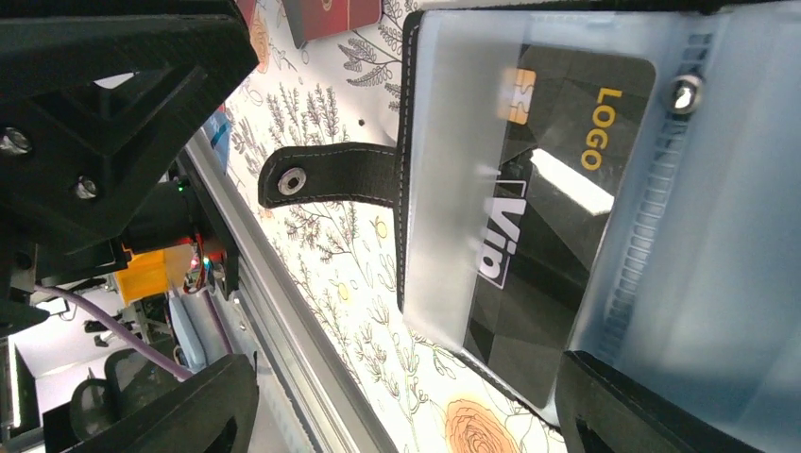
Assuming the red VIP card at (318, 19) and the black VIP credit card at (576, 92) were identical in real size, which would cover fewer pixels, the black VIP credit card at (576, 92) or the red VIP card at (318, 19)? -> The red VIP card
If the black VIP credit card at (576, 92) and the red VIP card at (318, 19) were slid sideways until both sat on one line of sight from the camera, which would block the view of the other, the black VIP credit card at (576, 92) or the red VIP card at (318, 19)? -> The black VIP credit card
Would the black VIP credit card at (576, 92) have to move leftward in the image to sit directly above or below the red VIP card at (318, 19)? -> Yes
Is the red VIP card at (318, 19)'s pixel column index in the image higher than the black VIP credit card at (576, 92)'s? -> No
